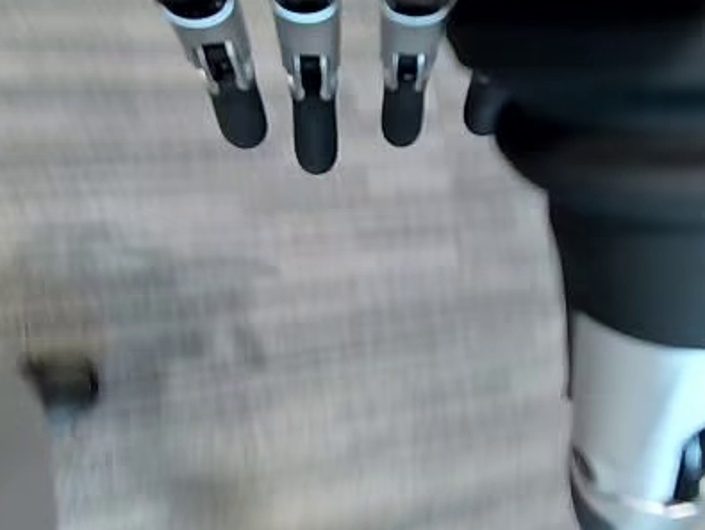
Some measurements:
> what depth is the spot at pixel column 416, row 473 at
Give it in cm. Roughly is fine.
From the lens, the spot at pixel column 416, row 473 is about 60 cm away.
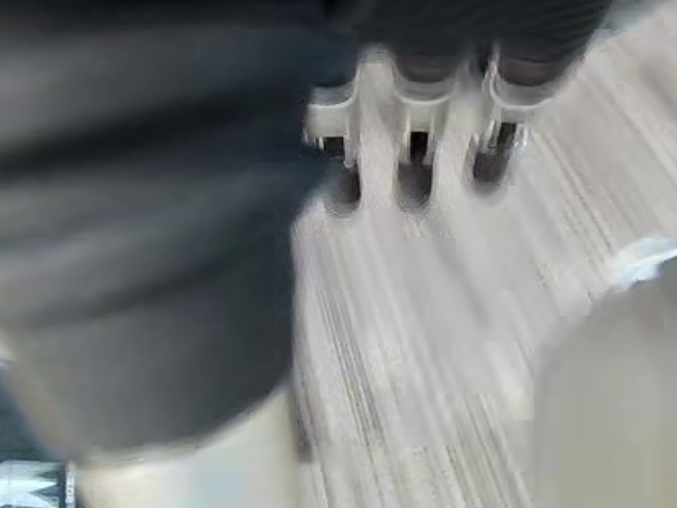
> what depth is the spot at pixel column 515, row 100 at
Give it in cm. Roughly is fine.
From the lens, the spot at pixel column 515, row 100 is about 11 cm away.
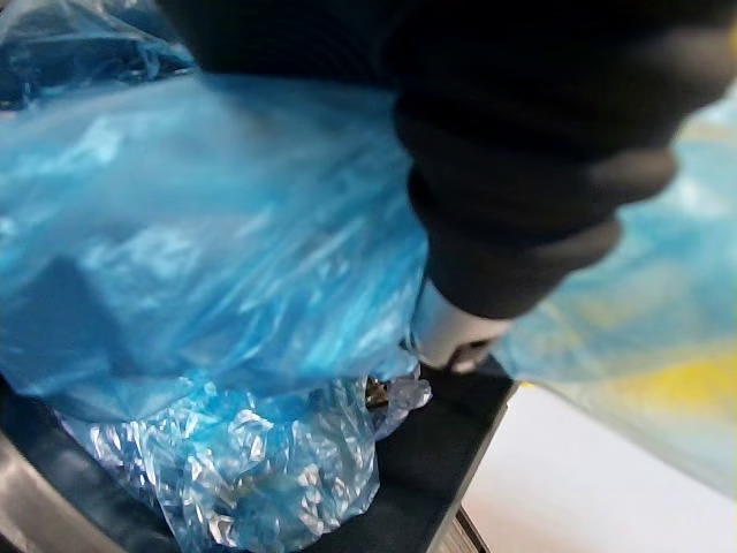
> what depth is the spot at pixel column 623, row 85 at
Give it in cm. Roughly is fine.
From the lens, the spot at pixel column 623, row 85 is about 5 cm away.
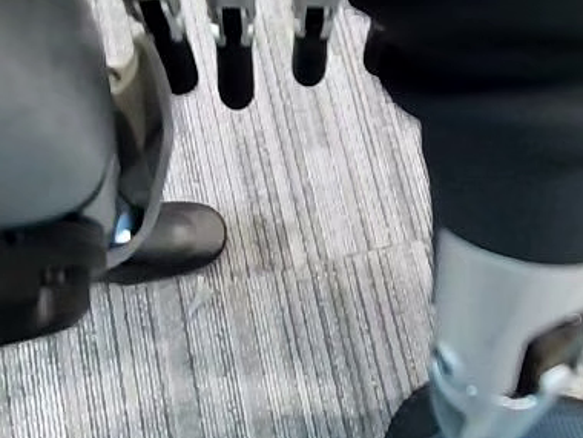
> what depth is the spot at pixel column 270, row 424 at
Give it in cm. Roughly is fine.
From the lens, the spot at pixel column 270, row 424 is about 41 cm away.
